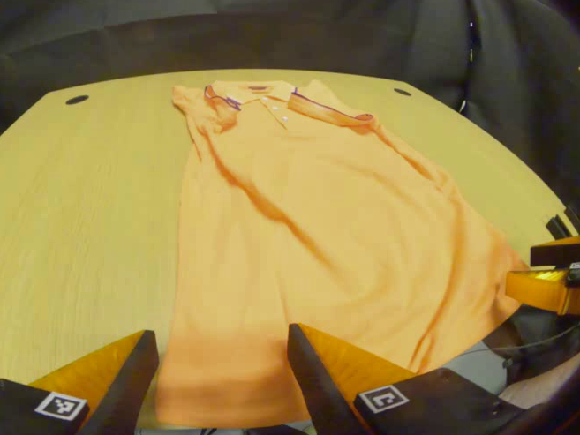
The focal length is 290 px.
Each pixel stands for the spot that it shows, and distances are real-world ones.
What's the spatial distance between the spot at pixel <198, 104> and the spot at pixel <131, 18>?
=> 17.4 in
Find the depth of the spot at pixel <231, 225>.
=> 9.7 in
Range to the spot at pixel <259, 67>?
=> 27.9 in
